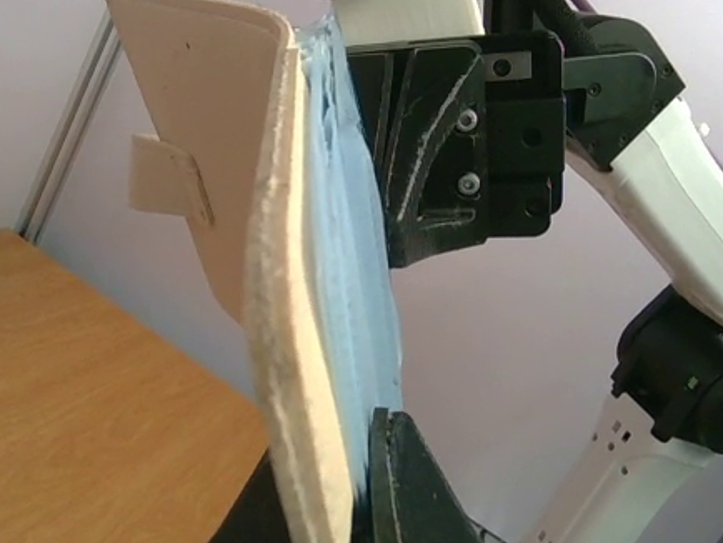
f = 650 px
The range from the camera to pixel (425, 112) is 18.3 centimeters.
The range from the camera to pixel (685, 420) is 42.6 centimeters.
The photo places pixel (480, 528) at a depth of 87.0 centimeters.
